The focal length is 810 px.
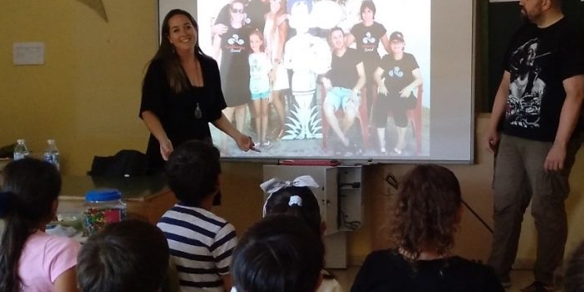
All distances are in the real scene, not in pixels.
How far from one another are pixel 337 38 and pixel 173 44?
99 centimetres

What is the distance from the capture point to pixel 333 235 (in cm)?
464

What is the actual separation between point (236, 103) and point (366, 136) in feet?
2.54

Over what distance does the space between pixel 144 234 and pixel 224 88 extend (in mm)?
3007

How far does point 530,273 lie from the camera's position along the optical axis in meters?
4.55

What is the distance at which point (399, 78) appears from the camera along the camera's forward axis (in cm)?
452

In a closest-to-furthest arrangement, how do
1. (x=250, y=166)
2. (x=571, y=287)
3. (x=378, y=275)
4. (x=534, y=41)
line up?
(x=571, y=287) → (x=378, y=275) → (x=534, y=41) → (x=250, y=166)

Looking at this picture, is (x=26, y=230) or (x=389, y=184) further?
(x=389, y=184)

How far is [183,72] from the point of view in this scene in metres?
4.05

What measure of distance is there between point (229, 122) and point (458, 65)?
4.25 feet

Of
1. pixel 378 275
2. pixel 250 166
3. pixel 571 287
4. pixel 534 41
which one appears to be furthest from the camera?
pixel 250 166

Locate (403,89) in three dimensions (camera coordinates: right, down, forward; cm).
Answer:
(63, -32, 452)

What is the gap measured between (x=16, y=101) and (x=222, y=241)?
319 centimetres

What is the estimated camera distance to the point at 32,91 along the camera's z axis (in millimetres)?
5152

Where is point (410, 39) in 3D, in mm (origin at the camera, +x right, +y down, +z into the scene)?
(658, -590, 4486)

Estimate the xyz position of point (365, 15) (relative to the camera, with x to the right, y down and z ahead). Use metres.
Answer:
(0.41, -0.73, 4.52)

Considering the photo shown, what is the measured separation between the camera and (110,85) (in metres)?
5.03

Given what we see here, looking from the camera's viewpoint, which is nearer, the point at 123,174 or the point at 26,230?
the point at 26,230

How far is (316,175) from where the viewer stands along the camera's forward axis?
4.46 metres

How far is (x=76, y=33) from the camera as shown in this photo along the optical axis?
5.04 meters

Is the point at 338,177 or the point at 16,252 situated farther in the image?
the point at 338,177

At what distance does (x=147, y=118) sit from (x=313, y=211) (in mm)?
1807

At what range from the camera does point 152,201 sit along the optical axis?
131 inches
